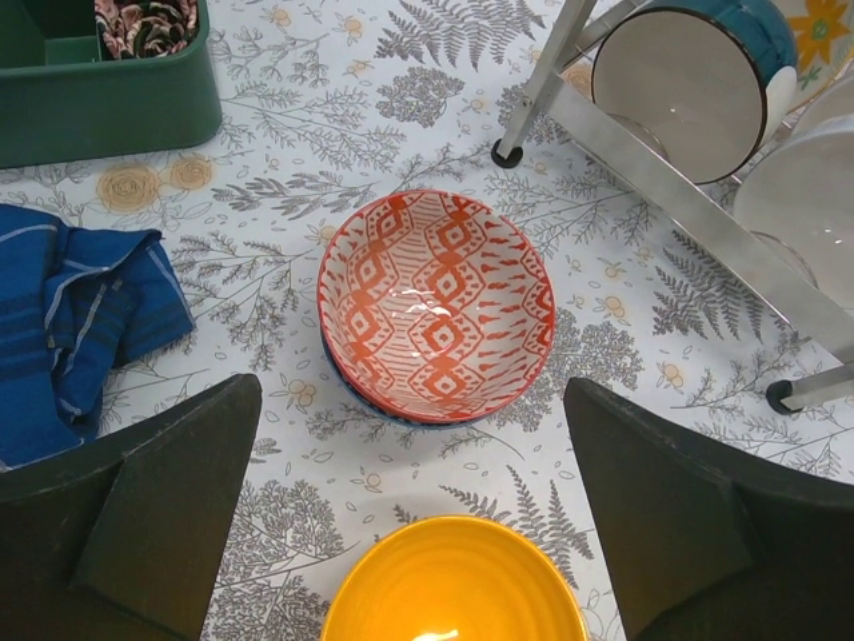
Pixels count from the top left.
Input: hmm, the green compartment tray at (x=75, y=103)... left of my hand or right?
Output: Hmm, left.
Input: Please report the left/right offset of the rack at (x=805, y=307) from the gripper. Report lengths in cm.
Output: About 23.2 centimetres to the right, I think.
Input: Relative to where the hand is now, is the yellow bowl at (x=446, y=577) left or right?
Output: I'm going with right.
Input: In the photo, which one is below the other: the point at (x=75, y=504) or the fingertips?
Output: The point at (x=75, y=504) appears below the fingertips in the photo.
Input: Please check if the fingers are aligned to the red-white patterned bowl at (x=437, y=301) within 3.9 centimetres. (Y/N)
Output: N.
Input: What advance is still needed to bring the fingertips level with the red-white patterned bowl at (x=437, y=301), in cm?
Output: About 12.0 centimetres along the axis.
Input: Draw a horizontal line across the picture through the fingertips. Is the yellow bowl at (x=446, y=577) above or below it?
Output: The yellow bowl at (x=446, y=577) appears below the fingertips in the picture.
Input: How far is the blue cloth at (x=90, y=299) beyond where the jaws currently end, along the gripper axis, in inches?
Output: Estimated 4.1 inches.
